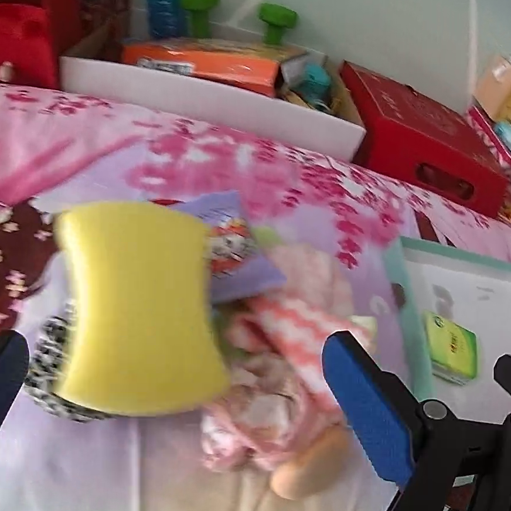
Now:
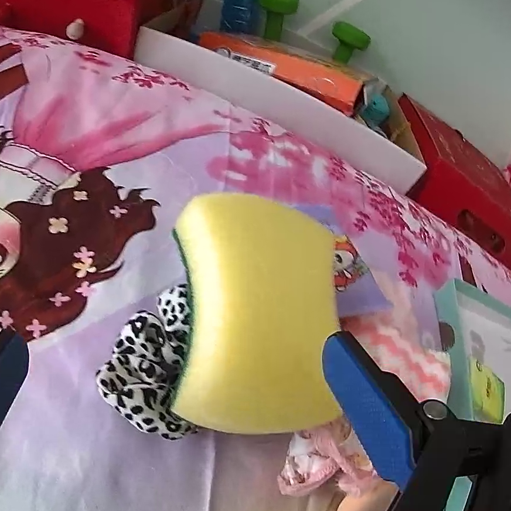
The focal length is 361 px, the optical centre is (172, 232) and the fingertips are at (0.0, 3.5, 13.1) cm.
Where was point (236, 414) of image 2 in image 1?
[116, 397]
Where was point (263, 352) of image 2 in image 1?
[135, 341]
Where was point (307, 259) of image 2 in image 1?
[175, 250]
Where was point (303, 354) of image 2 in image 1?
[175, 339]
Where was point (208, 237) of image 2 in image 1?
[78, 246]
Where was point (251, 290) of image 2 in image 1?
[119, 287]
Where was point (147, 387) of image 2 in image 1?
[52, 378]
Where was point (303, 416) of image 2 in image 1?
[182, 394]
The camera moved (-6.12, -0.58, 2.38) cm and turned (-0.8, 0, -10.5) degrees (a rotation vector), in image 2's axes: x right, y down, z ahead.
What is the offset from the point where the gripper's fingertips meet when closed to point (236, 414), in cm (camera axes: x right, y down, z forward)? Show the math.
In image 1: (116, 397)
Lens distortion: too large to triangulate
Depth ≈ 11.7 cm
Right of the camera ≈ 2.3 cm
Down from the camera ≈ 6.6 cm
From the fingertips = (right, down, depth) - fingertips = (2.3, 6.6, 11.7) - (0.0, 3.5, 13.1) = (2.3, 3.1, -1.4) cm
Is that point where the fingertips would close? no
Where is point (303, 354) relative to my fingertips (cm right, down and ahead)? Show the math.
In image 1: (175, 339)
Lens distortion: too large to triangulate
Depth ≈ 12.4 cm
Right of the camera ≈ 4.9 cm
Down from the camera ≈ 4.6 cm
From the fingertips = (right, down, depth) - fingertips = (4.9, 4.6, 12.4) - (0.0, 3.5, 13.1) = (4.9, 1.1, -0.7) cm
Is that point where the fingertips would close? maybe
